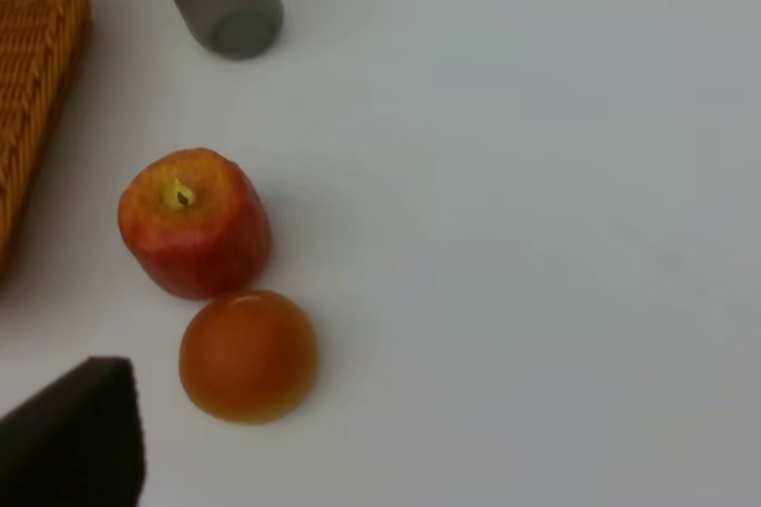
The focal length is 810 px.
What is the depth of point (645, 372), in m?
0.403
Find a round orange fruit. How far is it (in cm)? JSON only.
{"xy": [248, 347], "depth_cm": 38.0}
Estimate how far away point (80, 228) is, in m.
0.479
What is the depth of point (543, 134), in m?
0.490
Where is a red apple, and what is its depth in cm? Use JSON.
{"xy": [191, 214], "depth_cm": 40.2}
